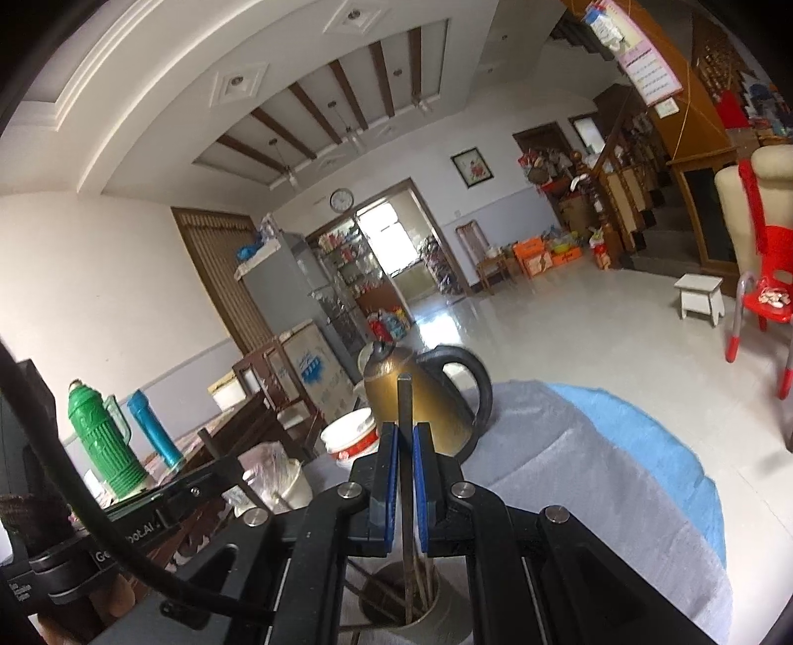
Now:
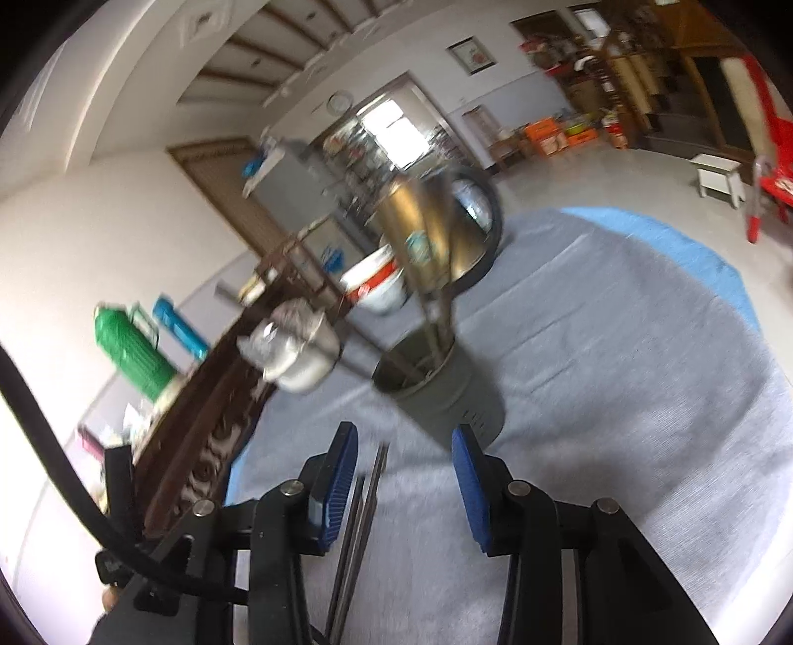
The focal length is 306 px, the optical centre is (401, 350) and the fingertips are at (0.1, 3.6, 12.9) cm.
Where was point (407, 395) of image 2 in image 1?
[393, 626]
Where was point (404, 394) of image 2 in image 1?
[390, 629]
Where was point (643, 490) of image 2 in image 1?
out of view
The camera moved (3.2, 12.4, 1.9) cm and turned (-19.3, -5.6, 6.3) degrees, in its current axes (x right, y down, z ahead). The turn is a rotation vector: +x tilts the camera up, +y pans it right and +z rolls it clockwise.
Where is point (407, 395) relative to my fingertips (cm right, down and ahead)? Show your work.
Same point in image 1: (393, 626)
Lens distortion: too large to triangulate
Estimated depth ≈ 21.6 cm
Right of the camera = (x - centre x) × depth / focal length = (407 - 401) × 21.6 / 306 = 0.4 cm
Down from the camera = (y - centre y) × depth / focal length = (395 - 350) × 21.6 / 306 = 3.2 cm
From the fingertips = (right, down, depth) - fingertips = (0.4, 3.2, 21.6) - (0.1, 3.6, 12.9) = (0.3, -0.4, 8.7) cm
If I closed now, would that point be between the fingertips? no
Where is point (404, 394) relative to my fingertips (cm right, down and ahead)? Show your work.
Same point in image 1: (390, 629)
Lens distortion: too large to triangulate
Estimated depth ≈ 21.7 cm
Right of the camera = (x - centre x) × depth / focal length = (404 - 401) × 21.7 / 306 = 0.2 cm
Down from the camera = (y - centre y) × depth / focal length = (394 - 350) × 21.7 / 306 = 3.1 cm
From the fingertips = (right, down, depth) - fingertips = (0.2, 3.1, 21.7) - (0.1, 3.6, 12.9) = (0.1, -0.5, 8.8) cm
If I closed now, would that point be between the fingertips? no
